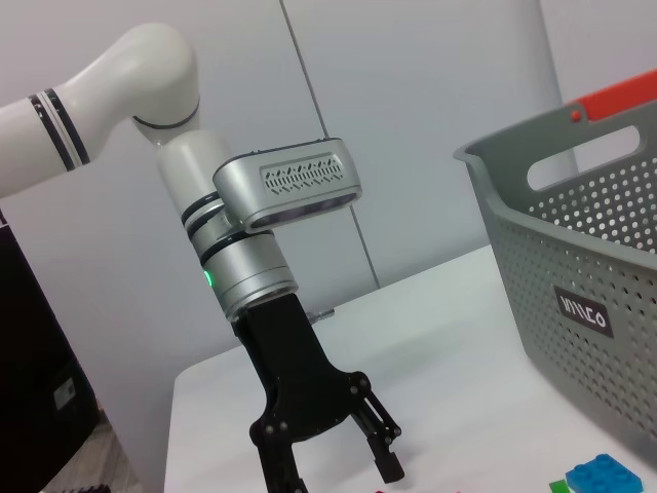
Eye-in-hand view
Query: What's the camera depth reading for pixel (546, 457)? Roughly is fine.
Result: 42 centimeters
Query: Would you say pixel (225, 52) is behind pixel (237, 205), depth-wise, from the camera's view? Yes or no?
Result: Yes
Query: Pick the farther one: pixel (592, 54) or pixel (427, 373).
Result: Pixel (592, 54)
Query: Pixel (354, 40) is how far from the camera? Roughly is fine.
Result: 77 centimeters
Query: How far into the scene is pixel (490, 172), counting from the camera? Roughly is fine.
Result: 54 centimeters
